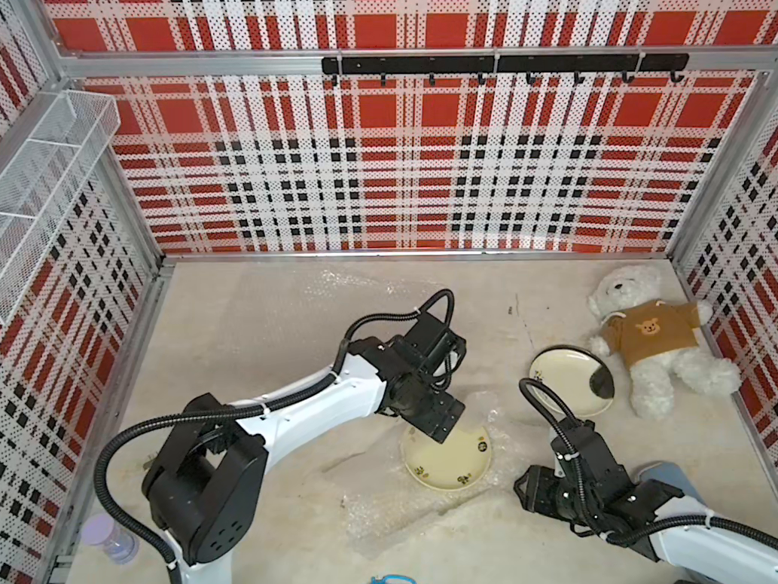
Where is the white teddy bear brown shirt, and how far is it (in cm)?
(660, 340), 99.8 cm
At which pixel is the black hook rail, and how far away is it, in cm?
(432, 65), 89.3 cm
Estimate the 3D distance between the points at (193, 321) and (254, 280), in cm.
15.5
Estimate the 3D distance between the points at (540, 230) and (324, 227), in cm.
49.2
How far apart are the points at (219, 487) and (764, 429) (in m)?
0.974
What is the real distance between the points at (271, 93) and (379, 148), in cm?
22.6
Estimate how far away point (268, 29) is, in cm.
88.7
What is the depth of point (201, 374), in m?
1.046
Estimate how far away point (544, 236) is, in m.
1.269
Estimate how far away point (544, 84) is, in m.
0.975
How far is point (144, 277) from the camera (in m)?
1.259
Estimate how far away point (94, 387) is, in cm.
105.0
